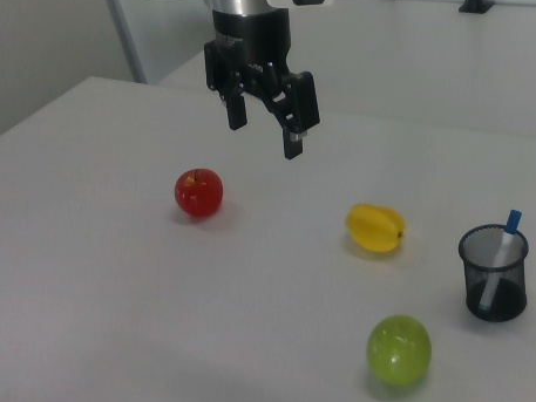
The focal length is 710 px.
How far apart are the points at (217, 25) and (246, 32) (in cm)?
3.4
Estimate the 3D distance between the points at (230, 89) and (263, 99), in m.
0.05
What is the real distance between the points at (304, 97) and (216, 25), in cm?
11.2
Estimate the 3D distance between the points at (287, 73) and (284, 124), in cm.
5.6
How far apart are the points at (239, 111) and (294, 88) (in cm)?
13.6
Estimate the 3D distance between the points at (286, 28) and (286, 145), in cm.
12.6
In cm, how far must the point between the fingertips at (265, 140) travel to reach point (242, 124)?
4.4
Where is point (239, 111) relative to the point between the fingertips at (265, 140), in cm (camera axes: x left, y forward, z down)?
3.2, 1.4, -3.3
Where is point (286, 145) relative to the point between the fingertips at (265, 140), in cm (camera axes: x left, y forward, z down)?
-2.9, -4.2, 0.7
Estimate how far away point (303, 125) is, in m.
0.73
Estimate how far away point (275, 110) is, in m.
0.74
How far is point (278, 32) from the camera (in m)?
0.70
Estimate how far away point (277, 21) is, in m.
0.70
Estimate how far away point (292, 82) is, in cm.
70.6
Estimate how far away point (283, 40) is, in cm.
71.5
